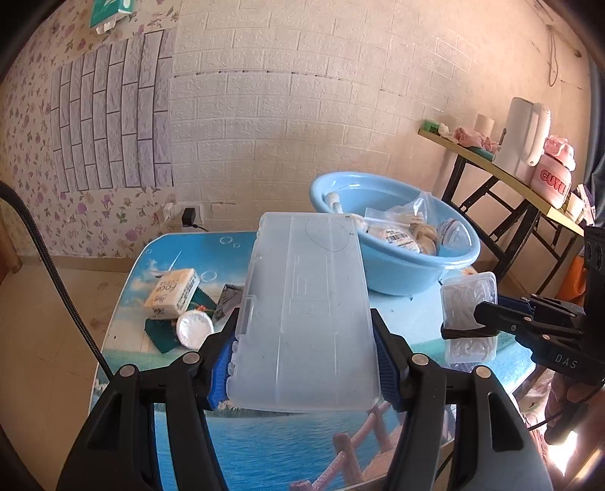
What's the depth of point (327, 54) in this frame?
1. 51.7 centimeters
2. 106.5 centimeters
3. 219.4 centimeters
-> 1.
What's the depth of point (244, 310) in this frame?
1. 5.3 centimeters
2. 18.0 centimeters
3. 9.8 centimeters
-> 3.
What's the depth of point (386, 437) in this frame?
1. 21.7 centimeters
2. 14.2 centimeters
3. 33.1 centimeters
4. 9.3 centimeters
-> 2.
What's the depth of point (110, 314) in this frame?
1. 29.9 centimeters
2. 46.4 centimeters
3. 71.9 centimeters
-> 3.
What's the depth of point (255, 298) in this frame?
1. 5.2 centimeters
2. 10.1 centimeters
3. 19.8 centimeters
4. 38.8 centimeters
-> 2.
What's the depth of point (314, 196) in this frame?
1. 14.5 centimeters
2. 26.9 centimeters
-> 2.
